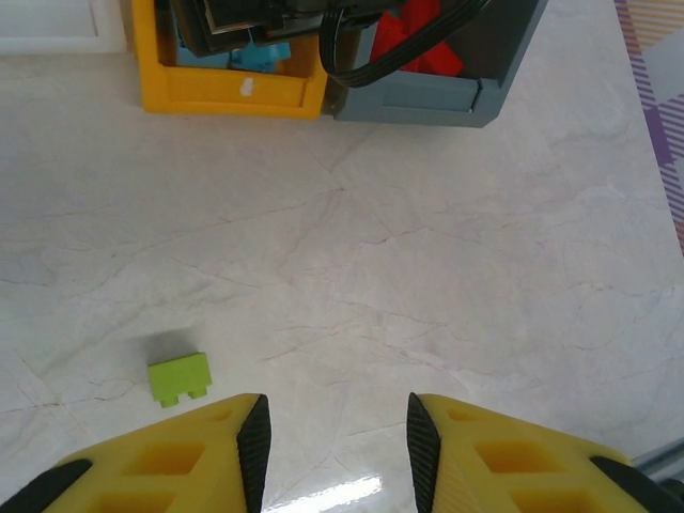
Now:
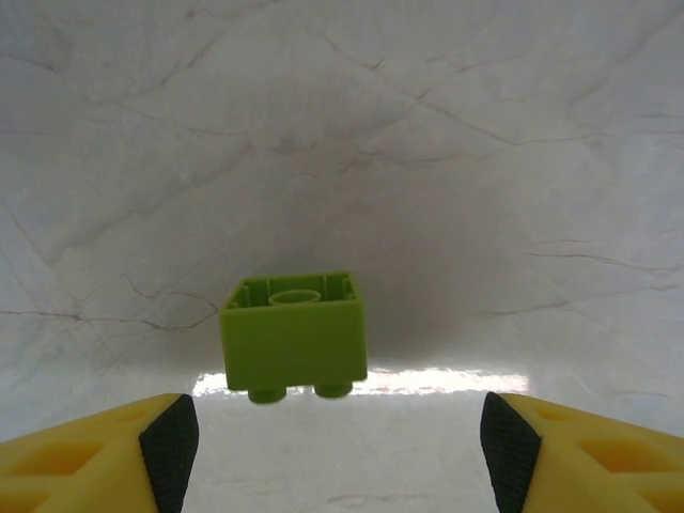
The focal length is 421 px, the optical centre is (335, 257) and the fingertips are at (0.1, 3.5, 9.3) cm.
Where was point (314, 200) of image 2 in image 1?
[177, 323]
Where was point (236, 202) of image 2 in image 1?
[140, 331]
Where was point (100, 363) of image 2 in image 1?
[70, 427]
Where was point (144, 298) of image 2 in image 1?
[95, 386]
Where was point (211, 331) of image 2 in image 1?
[132, 395]
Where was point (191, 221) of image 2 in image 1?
[118, 343]
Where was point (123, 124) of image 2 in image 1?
[82, 304]
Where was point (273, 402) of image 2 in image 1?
[173, 403]
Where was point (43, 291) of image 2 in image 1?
[36, 393]
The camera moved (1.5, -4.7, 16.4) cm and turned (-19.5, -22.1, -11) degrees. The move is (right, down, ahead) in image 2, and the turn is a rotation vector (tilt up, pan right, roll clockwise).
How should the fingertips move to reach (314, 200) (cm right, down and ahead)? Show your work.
Same point in image 1: (177, 323)
Lens distortion: small, but the parallax is too slight for a reliable depth
Depth by eye ≈ 11.7 cm
Right of the camera = (x − centre x) × depth ÷ focal length = (314 − 335) × 11.7 ÷ 421 = -0.6 cm
Down from the camera = (y − centre y) × depth ÷ focal length = (200 − 257) × 11.7 ÷ 421 = -1.6 cm
From the fingertips = (right, down, depth) − fingertips = (-0.6, -1.6, 11.7) − (0.1, 3.5, 9.3) = (-0.7, -5.1, 2.4) cm
Between the fingers? no
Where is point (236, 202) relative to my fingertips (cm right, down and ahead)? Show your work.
Same point in image 1: (140, 331)
Lens distortion: small
With the camera's turn undone = (140, 331) rotated by (19.5, 22.1, 11) degrees = (318, 165)
Parallax in x = 318 − 236 = 82 px
Pixels from centre = 318 − 335 = -17 px
Depth = (focal length × move right − pixels from centre × move ahead) ÷ parallax = (421 × 1.5 − (-17) × 16.4) ÷ 82 = (631.5 − (-278.8)) ÷ 82 = 910.3 ÷ 82 = 11.1 cm
Right of the camera = (x − centre x) × depth ÷ focal length = (236 − 335) × 11.1 ÷ 421 = -2.6 cm
Down from the camera = (y − centre y) × depth ÷ focal length = (202 − 257) × 11.1 ÷ 421 = -1.5 cm
From the fingertips = (right, down, depth) − fingertips = (-2.6, -1.5, 11.1) − (0.1, 3.5, 9.3) = (-2.7, -5.0, 1.8) cm
Between the fingers? no
